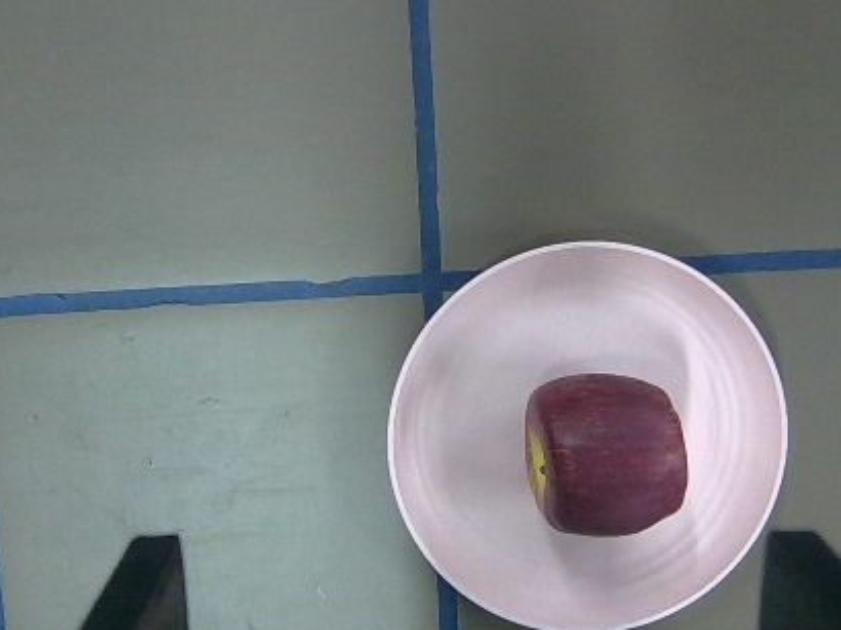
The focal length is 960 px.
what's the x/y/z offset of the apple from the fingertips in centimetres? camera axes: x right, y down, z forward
(7.7, 1.6, 25.7)
